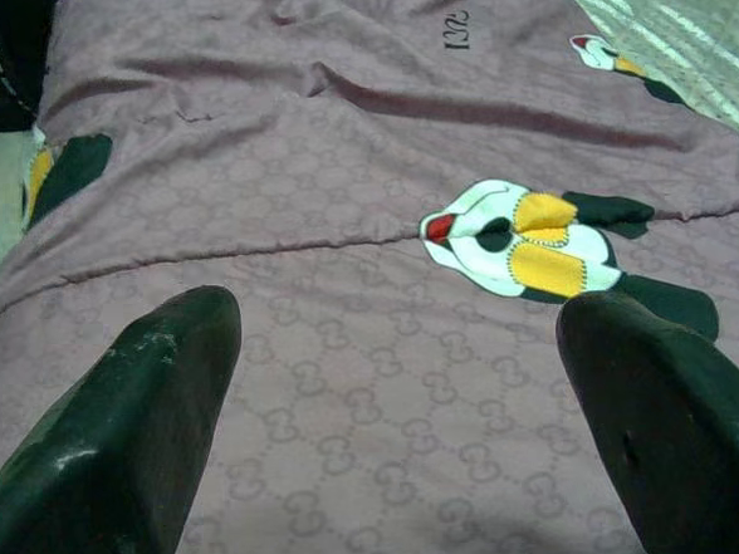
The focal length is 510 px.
What is the depth value of the spot at <597, 278>? (Unit: m) 0.264 meters
What's the camera's distance to the spot at <238, 57>? (Unit: m) 0.376 meters
Give me the depth of the spot at <196, 145>. (Unit: m) 0.314 meters
What's the distance to the spot at <282, 444> from the camera position? (Unit: m) 0.192 meters
The spot at <64, 243> — depth? (Unit: m) 0.267 meters
